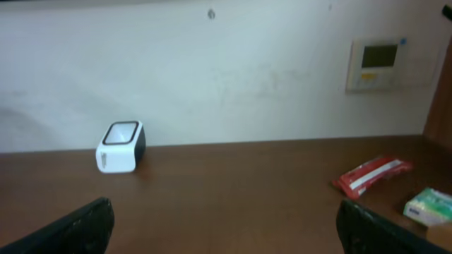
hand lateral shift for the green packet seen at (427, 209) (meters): 0.305 to the right
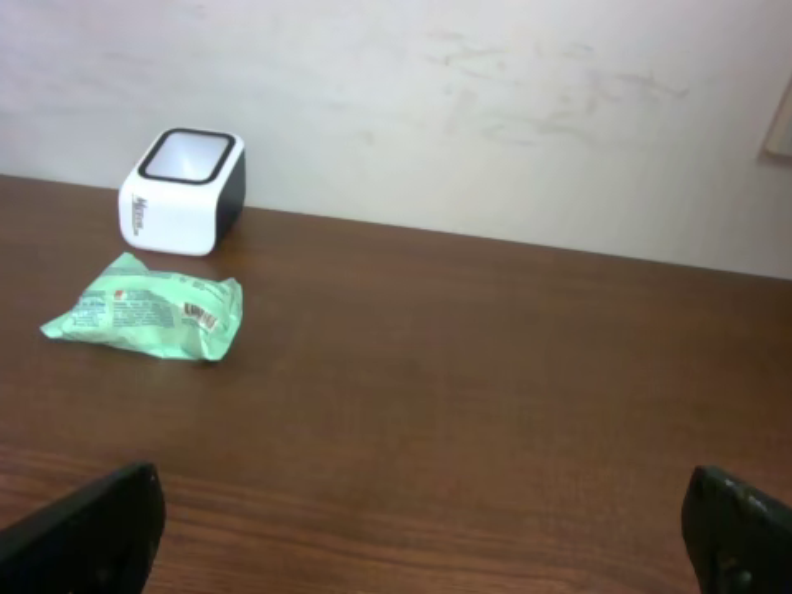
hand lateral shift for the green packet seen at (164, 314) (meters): 0.172 to the left
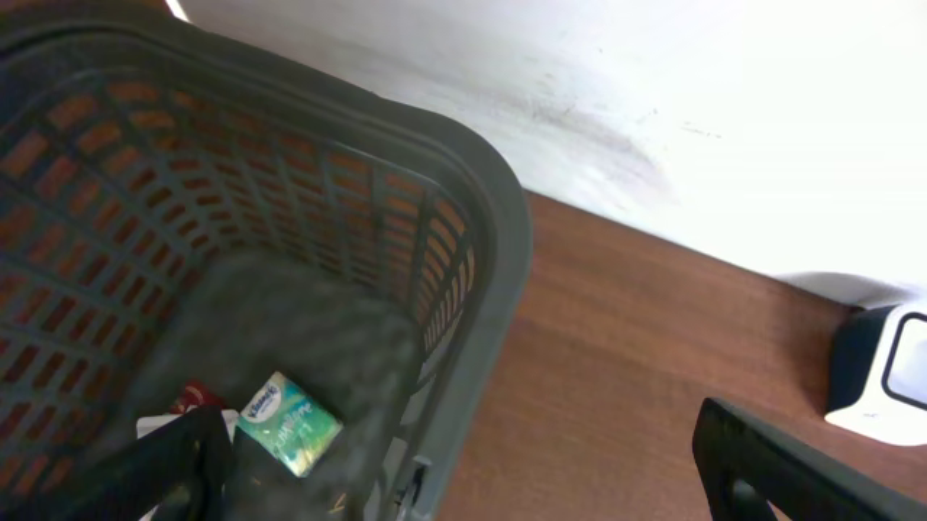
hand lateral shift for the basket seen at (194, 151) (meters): 0.190 to the left
